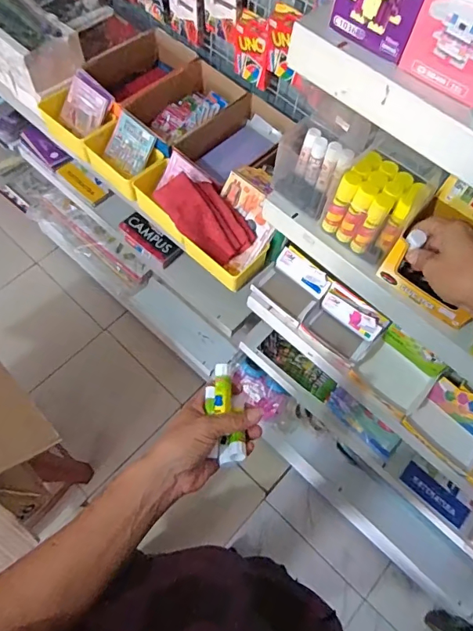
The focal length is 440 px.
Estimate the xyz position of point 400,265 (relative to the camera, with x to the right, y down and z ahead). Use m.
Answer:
(0.213, -0.065, 0.575)

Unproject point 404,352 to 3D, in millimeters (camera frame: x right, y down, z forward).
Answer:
(320, 71, 844)

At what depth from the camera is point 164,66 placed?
117.3cm

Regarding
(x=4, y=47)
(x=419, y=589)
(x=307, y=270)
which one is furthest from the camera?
(x=419, y=589)

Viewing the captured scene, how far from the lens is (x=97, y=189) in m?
1.263

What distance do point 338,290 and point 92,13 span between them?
963mm

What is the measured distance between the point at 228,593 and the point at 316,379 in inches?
26.76

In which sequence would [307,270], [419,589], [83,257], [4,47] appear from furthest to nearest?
[83,257] → [419,589] → [4,47] → [307,270]

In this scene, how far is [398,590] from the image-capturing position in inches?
51.54

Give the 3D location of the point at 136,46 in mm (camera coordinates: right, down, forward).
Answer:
(-249, -670, 1104)

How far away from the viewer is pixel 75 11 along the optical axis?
117.8cm

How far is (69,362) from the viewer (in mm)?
1550

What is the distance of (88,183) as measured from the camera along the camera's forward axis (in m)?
1.263

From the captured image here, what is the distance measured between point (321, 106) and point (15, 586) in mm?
630

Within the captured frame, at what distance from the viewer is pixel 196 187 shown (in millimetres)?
861

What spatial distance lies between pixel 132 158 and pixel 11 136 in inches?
24.81

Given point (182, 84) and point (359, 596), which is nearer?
point (182, 84)

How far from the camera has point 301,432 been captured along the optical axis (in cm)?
129.2

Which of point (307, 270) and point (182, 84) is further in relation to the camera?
point (182, 84)

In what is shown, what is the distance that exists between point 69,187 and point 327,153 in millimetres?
976

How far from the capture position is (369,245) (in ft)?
1.942

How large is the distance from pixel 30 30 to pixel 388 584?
176.1 centimetres

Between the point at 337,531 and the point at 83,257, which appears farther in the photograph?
the point at 83,257
